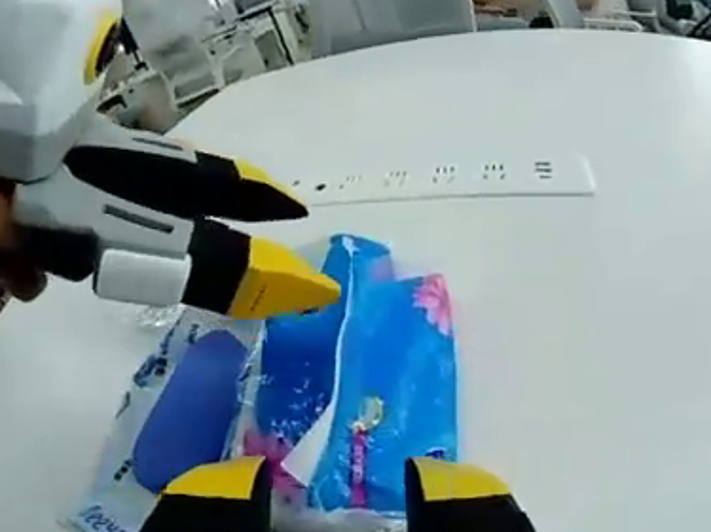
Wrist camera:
Question: the depth at the spot at [492, 326] in centimetres? Reply in plain English.
Answer: The depth of the spot at [492, 326] is 21.7 centimeters.

Question: Point to the long white power strip. If something is missing from the image, reply 'n/a'.
Answer: [448, 175]

Question: Where in the image do you see a blue tissue pack, and how far from the camera (in centimetres)? If something is missing from the image, reply 'n/a'.
Answer: [382, 370], 17.1 centimeters

Question: Point to the flatter blue-and-white pack. If something is missing from the image, reply 'n/a'.
Answer: [164, 417]

Question: How far is the white table at [675, 294] from me, looking through this camera in centimetres? Reply in plain English. If something is missing from the image, reply 'n/a'.
Answer: The white table at [675, 294] has a depth from the camera of 18.8 centimeters.

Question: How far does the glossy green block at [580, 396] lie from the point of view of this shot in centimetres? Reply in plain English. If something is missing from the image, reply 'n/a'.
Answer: n/a

